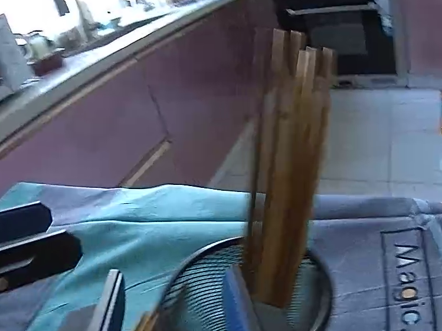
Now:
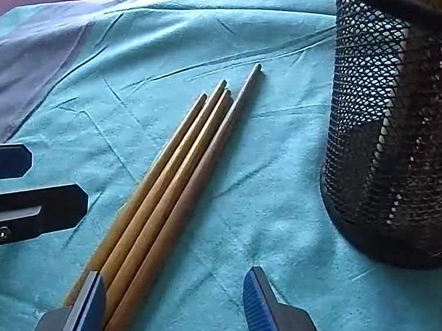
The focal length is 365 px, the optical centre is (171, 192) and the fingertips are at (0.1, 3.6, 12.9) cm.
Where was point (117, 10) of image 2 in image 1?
[92, 219]
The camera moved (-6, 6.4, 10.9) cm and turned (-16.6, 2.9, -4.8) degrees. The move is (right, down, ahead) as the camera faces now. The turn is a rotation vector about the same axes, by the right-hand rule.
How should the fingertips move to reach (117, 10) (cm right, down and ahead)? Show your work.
In image 1: (92, 219)
Lens distortion: too large to triangulate
Depth ≈ 28.8 cm
Right of the camera ≈ -4.8 cm
Down from the camera ≈ -15.9 cm
Offset = (right, down, depth) - fingertips = (-4.8, -15.9, 28.8) - (0.1, 3.6, 12.9) = (-4.9, -19.5, 15.9) cm
Between the fingers? no
